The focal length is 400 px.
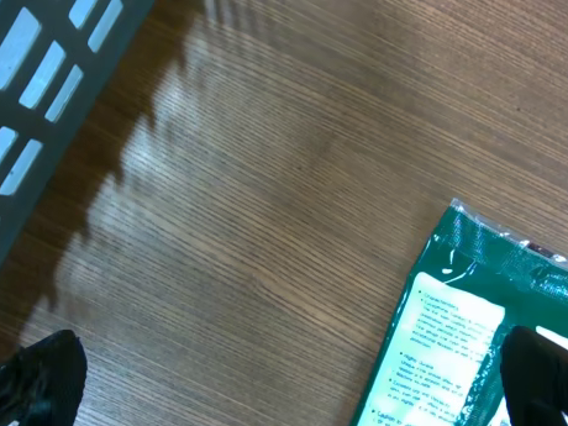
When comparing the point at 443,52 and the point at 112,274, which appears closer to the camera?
the point at 112,274

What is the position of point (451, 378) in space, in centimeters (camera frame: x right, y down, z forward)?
(9.2, 9.1, 21.8)

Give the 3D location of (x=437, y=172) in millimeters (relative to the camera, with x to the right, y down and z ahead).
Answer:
(93, -25, 239)

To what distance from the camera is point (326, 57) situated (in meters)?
0.242

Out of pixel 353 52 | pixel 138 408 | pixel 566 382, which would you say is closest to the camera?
pixel 566 382

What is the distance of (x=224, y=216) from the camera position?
229mm

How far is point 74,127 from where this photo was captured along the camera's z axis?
0.218 metres

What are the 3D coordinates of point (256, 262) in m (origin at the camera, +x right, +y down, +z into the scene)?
(-0.016, 0.028, 0.228)

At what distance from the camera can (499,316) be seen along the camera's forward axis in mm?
223

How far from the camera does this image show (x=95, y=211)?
22.6 cm

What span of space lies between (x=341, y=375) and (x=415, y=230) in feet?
0.308

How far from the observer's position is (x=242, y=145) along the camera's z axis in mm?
234

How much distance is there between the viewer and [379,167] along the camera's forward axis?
0.237 metres

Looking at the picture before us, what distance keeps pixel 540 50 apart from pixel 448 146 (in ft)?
0.299

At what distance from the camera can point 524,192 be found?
0.792ft

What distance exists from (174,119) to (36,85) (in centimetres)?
8.6

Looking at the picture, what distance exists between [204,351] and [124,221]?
8.5 centimetres

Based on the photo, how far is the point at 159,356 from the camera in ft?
0.725

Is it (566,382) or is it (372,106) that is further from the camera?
(372,106)

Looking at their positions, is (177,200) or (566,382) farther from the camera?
(177,200)

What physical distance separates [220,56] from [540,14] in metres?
0.208

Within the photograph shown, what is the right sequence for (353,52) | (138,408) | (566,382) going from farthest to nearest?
(353,52) → (138,408) → (566,382)

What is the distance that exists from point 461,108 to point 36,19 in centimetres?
22.1
